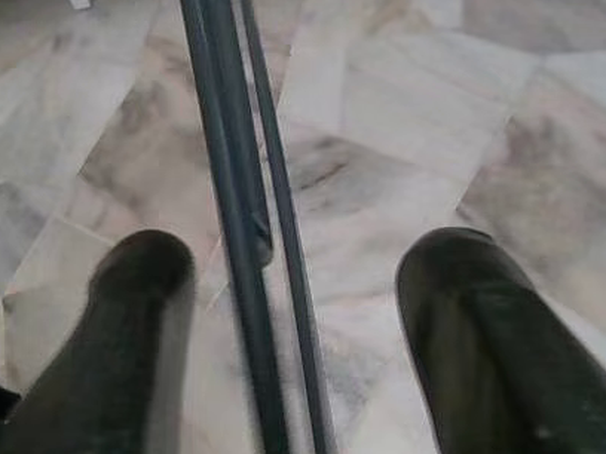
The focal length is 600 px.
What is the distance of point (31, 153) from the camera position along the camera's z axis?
1051 millimetres

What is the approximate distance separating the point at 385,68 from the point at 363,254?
1.213 ft

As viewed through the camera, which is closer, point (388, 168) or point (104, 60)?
point (388, 168)

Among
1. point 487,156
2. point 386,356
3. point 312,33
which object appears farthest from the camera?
point 312,33

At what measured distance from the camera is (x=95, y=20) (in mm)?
1214

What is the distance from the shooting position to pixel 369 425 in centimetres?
76.6

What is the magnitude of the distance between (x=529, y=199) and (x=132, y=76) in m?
0.739

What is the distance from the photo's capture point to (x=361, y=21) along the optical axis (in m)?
1.134

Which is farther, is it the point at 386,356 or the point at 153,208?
the point at 153,208

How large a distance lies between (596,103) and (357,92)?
1.248 ft

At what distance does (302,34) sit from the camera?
3.718ft

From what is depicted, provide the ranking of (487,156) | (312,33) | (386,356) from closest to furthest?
(386,356), (487,156), (312,33)

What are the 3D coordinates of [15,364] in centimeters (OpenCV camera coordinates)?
(-43.3, 20.8, 85.4)

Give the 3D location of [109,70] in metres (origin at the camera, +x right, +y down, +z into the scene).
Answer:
(-0.380, -0.306, 1.136)

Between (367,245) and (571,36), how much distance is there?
21.05 inches

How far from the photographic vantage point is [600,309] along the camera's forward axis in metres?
0.818

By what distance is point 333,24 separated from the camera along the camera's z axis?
113.7cm

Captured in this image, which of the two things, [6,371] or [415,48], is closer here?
[6,371]

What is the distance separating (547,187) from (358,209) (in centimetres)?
28.2

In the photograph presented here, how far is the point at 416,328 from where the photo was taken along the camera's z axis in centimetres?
9.5

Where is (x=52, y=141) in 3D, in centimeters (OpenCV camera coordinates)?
(-46.2, -15.7, 106.0)

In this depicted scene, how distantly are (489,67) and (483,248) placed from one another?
1.023 metres

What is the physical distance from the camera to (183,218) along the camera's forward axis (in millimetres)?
948
